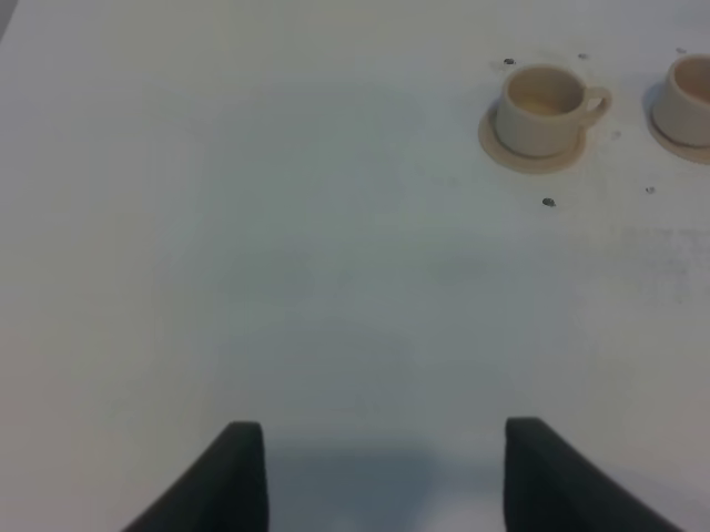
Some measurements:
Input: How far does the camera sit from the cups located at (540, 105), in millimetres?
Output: 438mm
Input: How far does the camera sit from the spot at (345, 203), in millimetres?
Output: 414mm
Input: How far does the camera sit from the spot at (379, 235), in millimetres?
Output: 402mm
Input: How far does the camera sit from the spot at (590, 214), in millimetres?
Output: 413mm
